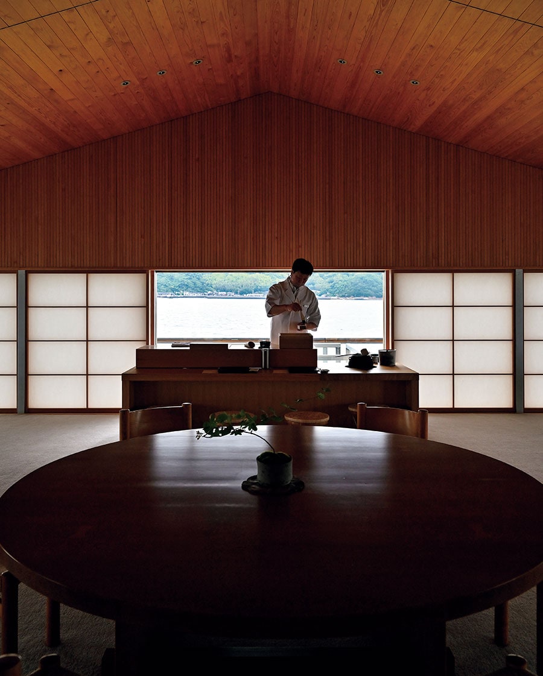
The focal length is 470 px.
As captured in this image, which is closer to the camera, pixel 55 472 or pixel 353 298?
pixel 55 472

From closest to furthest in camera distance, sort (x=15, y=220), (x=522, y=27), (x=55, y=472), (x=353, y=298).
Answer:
(x=55, y=472) → (x=522, y=27) → (x=15, y=220) → (x=353, y=298)

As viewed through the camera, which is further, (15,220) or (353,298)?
(353,298)

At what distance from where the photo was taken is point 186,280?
9984 millimetres

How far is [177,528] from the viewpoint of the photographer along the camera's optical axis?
3.58ft

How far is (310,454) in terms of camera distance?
1660mm

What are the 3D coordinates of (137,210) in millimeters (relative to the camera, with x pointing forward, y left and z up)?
(5633, 1609, 1526)

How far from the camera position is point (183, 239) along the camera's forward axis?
5645mm

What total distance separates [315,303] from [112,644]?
133 inches

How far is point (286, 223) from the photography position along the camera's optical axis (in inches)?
222

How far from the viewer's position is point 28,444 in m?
4.30

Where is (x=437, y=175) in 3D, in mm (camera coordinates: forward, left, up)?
(5668, -2005, 1965)

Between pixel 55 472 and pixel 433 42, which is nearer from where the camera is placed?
pixel 55 472

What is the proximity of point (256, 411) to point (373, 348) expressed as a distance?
20.8 feet

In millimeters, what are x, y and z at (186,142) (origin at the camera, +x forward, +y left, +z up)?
(5652, 1027, 2352)

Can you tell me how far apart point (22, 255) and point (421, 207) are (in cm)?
483

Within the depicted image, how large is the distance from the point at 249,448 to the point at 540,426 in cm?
445

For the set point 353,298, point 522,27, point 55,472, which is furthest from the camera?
point 353,298

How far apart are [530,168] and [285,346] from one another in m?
4.19

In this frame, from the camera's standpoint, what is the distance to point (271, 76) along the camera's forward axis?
5.29 m

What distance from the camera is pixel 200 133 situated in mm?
5656

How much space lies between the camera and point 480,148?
5547 mm

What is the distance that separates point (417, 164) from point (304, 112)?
4.92 feet
